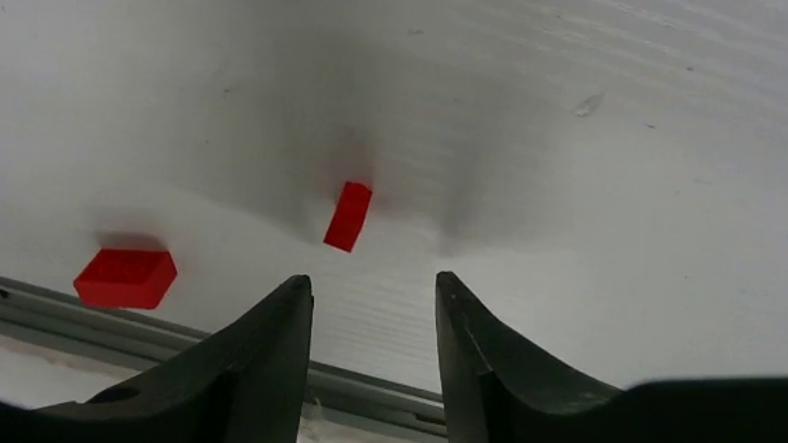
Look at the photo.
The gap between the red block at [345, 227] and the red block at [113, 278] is 6 cm.
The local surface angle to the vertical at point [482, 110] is 90 degrees.
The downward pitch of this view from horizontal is 52 degrees.
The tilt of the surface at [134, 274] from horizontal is 85 degrees.
